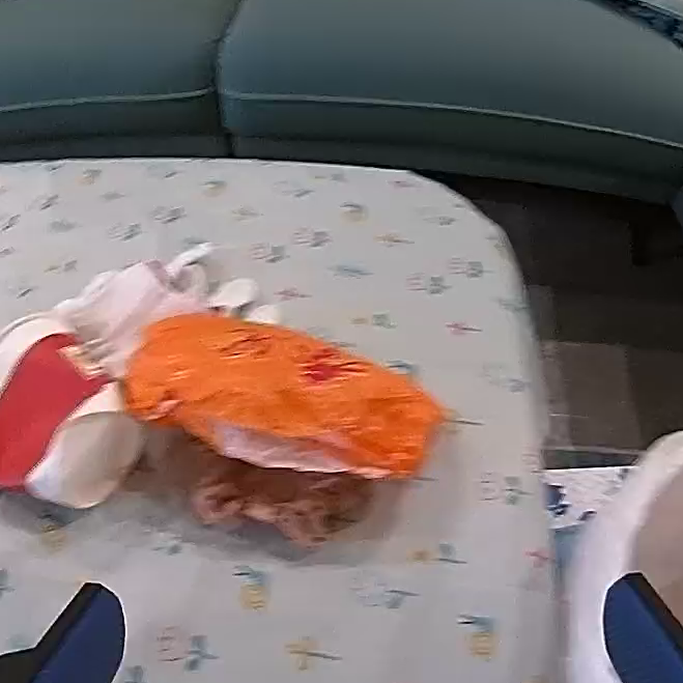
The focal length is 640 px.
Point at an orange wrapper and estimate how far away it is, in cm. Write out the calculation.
Location: (266, 395)
Edges: (138, 348), (425, 451)
Apparent size = sqrt((425 - 138)^2 + (451 - 348)^2) = 305 px
Real size: about 13.4 cm
Depth = focal length * real size / apparent size = 640 * 13.4 / 305 = 28.1 cm
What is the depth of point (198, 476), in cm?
28.8
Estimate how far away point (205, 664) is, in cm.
23.9
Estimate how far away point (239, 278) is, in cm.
36.5
